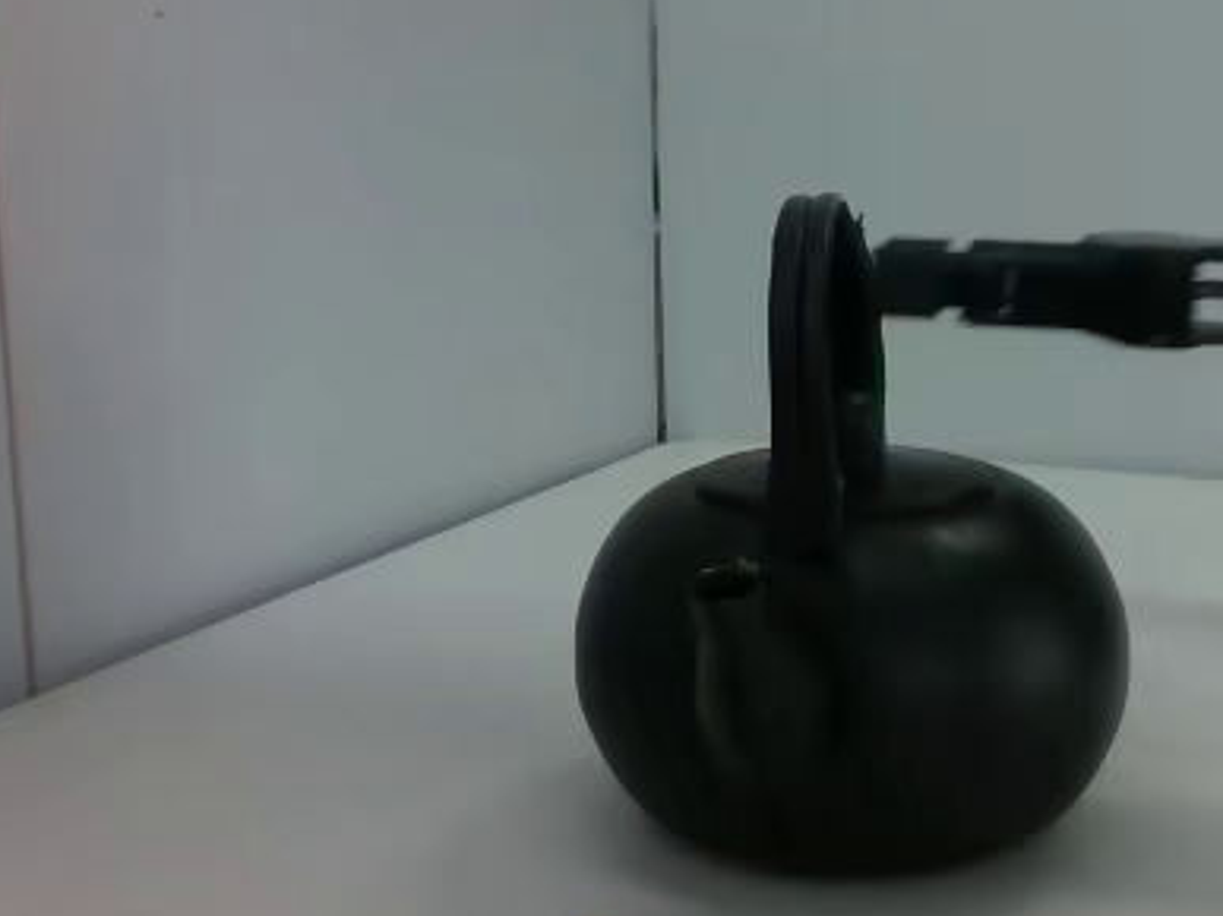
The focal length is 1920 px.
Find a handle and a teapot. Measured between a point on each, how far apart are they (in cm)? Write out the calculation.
Handle: at (820, 333), depth ≈ 41.3 cm
Teapot: at (857, 680), depth ≈ 40.9 cm
Difference in the image plane ≈ 7.5 cm
Depth difference = 41.3 − 40.9 = 0.4 cm
Distance = √(difference in the image plane² + depth difference²) = √(7.5² + 0.4²) = 7.5 cm
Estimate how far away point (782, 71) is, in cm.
89.9
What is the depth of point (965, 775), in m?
0.411
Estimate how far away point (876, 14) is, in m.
0.873
